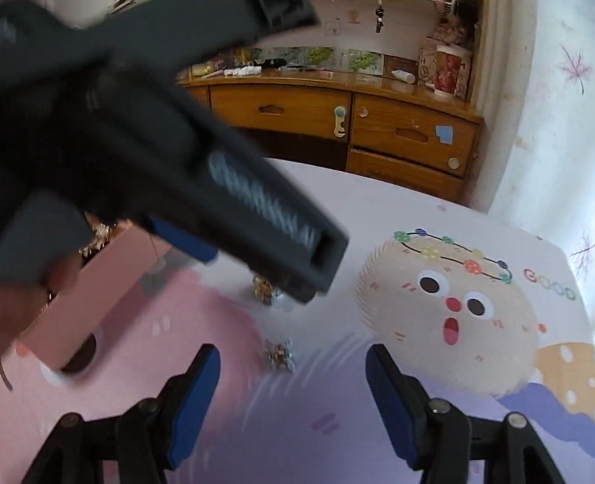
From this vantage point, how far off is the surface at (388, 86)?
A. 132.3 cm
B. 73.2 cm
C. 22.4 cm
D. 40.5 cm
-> B
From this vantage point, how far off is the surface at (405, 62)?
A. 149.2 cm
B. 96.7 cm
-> B
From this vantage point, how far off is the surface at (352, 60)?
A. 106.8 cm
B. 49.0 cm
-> A
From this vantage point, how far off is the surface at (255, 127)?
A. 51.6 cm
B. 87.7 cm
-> B
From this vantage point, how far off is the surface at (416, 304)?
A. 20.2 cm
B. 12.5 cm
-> A
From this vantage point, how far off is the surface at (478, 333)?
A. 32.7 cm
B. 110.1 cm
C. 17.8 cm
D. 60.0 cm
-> C
